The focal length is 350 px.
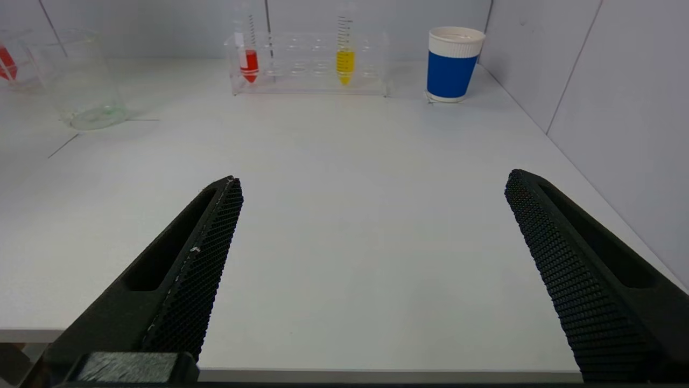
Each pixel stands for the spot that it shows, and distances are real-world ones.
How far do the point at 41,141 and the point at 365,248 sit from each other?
1.394 feet

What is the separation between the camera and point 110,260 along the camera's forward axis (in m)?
0.279

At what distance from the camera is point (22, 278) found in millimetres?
264

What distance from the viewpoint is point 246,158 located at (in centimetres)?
39.7

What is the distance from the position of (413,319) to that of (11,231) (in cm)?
34.8

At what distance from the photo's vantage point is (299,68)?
1.890 ft

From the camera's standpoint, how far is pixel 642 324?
6.7 centimetres

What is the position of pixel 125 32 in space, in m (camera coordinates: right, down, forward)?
(-0.412, -0.309, 0.646)

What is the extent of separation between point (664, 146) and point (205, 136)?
464 millimetres

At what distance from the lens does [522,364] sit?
21.7 centimetres

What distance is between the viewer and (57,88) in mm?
410

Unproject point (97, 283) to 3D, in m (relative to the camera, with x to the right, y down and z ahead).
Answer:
(-0.188, 0.064, 0.261)

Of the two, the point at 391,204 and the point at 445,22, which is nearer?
the point at 391,204

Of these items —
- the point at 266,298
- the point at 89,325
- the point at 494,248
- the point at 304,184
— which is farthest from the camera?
the point at 304,184

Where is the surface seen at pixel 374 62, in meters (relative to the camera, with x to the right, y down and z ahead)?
(0.044, -0.219, 0.562)

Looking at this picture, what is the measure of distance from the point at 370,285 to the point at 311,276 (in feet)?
0.150

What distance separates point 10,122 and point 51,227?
0.270 m

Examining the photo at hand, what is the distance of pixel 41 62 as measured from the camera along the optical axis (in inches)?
15.36

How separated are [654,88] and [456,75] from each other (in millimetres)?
237

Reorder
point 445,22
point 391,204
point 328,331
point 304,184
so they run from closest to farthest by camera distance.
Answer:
point 328,331, point 391,204, point 304,184, point 445,22

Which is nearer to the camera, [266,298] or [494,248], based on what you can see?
[266,298]

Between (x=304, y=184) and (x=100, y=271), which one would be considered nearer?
(x=100, y=271)

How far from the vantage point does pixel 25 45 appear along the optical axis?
0.385 m
